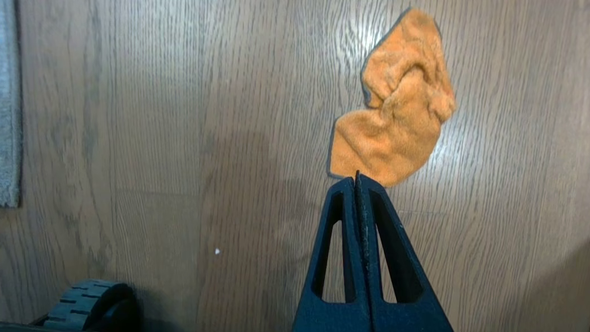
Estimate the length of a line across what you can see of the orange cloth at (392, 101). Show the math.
True size ≈ 11.8 cm
Opposite edges: (363, 86), (440, 125)
Apparent size = √((440 − 363)² + (125 − 86)²) = 86 px
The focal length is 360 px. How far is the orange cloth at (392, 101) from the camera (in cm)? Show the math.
Distance = focal length × true size ÷ apparent size = 360 × 11.8 ÷ 86 = 49.4 cm
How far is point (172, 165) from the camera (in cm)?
53.1
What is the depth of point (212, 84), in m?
0.512
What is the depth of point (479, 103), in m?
0.507
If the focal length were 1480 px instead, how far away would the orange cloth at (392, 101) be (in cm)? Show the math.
Distance = focal length × true size ÷ apparent size = 1480 × 11.8 ÷ 86 = 203.1 cm
